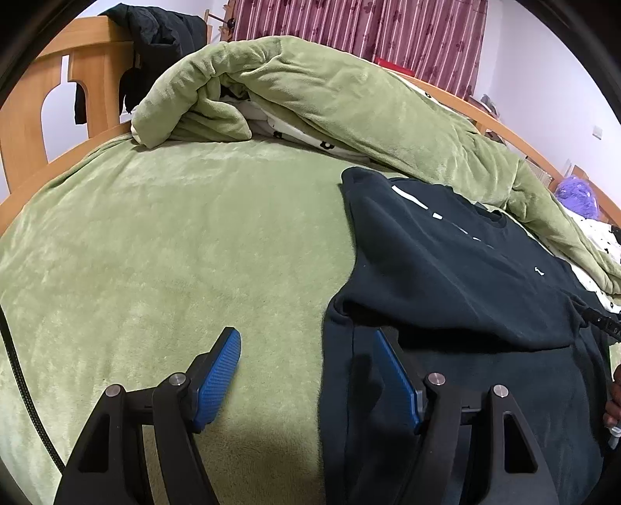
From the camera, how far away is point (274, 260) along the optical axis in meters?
0.20

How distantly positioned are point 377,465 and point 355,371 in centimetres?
5.9

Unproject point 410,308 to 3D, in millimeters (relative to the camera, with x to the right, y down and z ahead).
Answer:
(70, 25, 150)

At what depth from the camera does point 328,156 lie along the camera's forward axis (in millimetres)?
420

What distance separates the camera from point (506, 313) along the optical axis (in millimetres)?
180

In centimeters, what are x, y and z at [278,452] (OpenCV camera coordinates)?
(-1.5, 9.6, 9.9)

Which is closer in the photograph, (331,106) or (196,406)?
(196,406)

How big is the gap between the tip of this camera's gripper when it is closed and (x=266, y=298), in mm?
52

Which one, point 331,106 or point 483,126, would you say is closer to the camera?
point 331,106

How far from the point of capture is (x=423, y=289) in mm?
157

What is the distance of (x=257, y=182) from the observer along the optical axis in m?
0.30

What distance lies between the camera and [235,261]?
191mm

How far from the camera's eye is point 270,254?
0.666 feet

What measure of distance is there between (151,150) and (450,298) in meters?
0.54

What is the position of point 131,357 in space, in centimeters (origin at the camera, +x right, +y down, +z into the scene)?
(-11.3, 5.6, 11.6)

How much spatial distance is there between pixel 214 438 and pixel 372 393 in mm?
93

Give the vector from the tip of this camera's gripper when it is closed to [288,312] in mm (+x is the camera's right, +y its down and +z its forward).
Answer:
(-13, -6, 35)

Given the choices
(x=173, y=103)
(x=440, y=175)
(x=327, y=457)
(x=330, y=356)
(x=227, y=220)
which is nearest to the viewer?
(x=327, y=457)

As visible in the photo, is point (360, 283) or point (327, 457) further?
point (360, 283)

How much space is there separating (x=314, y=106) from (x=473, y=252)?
0.36 meters

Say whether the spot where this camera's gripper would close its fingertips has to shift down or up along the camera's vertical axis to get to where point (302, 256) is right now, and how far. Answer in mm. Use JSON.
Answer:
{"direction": "up", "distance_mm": 47}

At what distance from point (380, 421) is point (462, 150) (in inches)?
24.02

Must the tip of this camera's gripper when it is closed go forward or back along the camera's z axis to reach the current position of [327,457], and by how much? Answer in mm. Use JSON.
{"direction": "back", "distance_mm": 31}

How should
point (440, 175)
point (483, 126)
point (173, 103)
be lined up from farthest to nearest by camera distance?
point (483, 126) → point (440, 175) → point (173, 103)

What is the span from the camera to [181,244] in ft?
0.64

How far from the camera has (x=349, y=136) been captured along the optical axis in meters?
0.39

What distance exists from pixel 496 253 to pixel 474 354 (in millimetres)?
184
